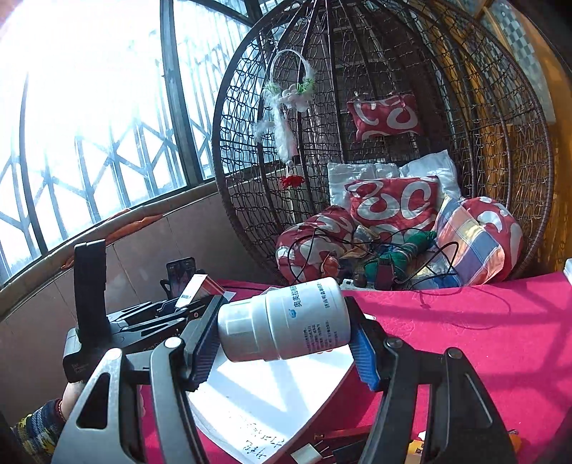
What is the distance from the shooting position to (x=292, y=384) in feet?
0.949

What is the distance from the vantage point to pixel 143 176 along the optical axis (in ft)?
2.329

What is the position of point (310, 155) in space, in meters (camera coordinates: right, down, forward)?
(0.113, -0.371, 0.899)

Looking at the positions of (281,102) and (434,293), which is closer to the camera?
(434,293)

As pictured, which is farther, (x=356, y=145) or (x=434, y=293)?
(x=356, y=145)

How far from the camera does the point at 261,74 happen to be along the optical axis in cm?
59.4

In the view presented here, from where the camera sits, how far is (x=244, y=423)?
0.234 meters

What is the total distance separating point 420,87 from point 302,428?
3.634ft

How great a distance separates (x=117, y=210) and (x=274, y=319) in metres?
0.800

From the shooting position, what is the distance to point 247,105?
0.641 metres

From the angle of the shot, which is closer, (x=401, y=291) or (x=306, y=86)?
(x=401, y=291)

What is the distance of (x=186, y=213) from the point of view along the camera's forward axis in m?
0.662

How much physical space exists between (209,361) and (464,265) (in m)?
0.552

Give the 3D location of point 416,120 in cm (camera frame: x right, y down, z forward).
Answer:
(54.0, -49.1, 68.0)

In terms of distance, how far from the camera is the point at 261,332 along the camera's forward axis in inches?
3.44

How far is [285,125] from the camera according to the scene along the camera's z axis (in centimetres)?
59.8

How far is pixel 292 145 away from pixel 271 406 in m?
0.644
